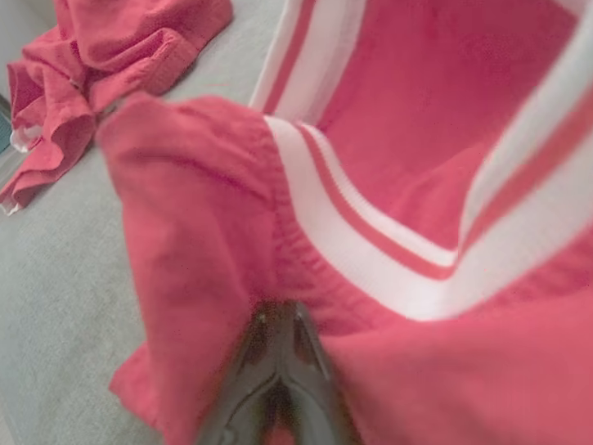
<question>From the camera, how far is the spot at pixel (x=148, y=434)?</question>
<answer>13.8 cm</answer>
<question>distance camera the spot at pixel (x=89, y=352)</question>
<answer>17.8 cm</answer>
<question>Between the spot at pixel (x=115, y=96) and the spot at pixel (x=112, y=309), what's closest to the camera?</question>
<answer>The spot at pixel (x=112, y=309)</answer>
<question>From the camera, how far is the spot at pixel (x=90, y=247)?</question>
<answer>22.9 cm</answer>
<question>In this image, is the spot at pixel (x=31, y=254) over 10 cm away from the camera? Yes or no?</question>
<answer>Yes</answer>
